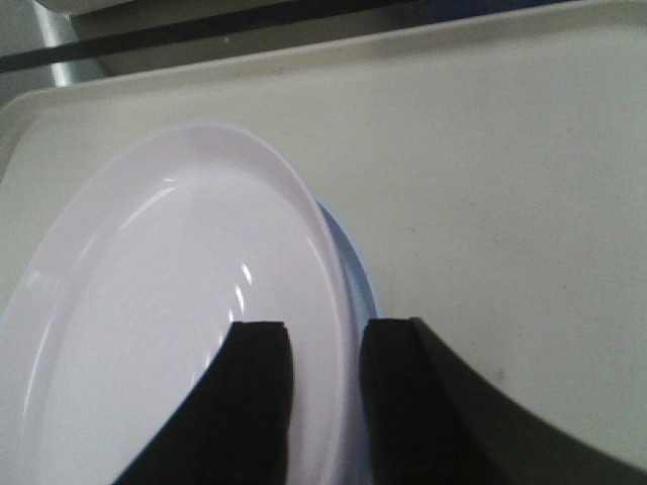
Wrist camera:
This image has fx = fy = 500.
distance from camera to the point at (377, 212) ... 8.0 inches
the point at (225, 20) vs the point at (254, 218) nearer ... the point at (254, 218)
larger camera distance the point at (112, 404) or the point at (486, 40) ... the point at (486, 40)
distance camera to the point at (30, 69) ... 14.4 inches
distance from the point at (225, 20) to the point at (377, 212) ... 6.7 inches
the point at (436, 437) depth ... 2.7 inches
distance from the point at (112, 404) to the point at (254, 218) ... 2.9 inches
